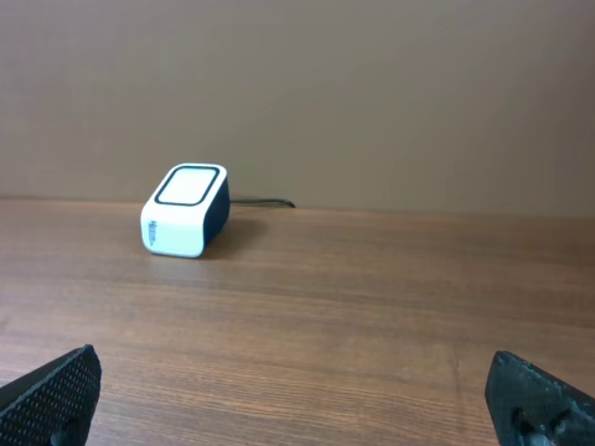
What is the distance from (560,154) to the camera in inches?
21.30

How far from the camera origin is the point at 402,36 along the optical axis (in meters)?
0.509

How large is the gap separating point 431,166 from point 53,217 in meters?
0.598

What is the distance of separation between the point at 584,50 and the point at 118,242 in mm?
647

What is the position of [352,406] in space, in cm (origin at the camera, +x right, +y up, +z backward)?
(4.1, -13.8, -30.2)

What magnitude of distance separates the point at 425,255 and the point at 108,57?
20.83 inches

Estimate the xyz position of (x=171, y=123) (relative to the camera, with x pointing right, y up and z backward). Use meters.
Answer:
(-0.194, 0.154, -0.617)

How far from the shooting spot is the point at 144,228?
51.0 centimetres

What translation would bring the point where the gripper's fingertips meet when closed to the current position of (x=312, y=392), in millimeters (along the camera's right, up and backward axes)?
(13, -99, -222)

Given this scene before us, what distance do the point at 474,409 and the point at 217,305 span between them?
0.831 ft

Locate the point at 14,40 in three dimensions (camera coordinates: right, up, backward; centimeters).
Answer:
(-42.9, 27.7, -59.8)

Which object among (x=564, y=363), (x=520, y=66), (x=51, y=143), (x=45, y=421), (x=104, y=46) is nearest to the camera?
(x=45, y=421)

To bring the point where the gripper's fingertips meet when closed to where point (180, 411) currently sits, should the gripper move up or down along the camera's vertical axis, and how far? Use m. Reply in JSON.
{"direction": "down", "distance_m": 0.109}

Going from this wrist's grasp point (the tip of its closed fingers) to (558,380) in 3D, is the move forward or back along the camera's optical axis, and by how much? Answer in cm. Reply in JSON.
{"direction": "back", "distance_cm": 1.9}

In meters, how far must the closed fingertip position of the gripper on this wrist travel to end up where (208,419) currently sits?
0.239

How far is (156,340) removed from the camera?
37.7 centimetres

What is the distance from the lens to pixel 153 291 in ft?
1.477

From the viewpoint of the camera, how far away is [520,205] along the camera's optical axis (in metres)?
0.582

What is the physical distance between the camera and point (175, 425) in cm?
29.3

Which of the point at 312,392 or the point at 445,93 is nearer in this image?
the point at 312,392

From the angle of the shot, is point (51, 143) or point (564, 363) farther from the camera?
point (51, 143)

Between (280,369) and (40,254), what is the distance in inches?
15.61

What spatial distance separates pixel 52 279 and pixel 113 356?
0.608 feet

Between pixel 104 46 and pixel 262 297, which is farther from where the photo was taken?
pixel 104 46

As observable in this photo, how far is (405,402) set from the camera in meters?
0.304

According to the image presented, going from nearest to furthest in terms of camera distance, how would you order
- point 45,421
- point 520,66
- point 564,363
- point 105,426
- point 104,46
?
point 45,421 < point 105,426 < point 564,363 < point 520,66 < point 104,46

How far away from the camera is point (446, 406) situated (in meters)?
0.299
